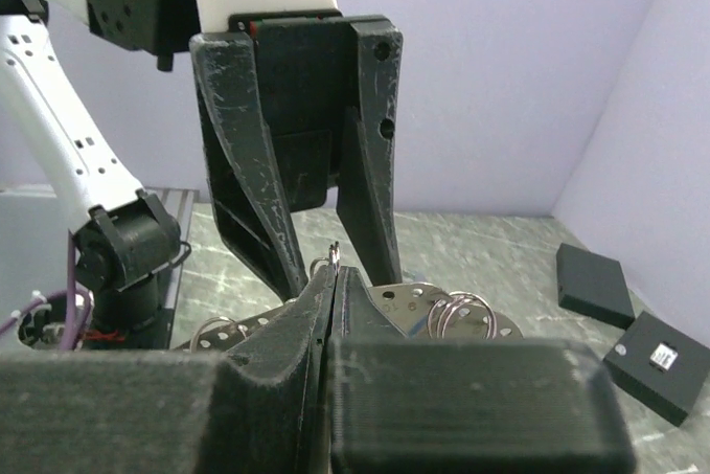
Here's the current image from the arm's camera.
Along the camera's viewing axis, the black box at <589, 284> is 694 mm out.
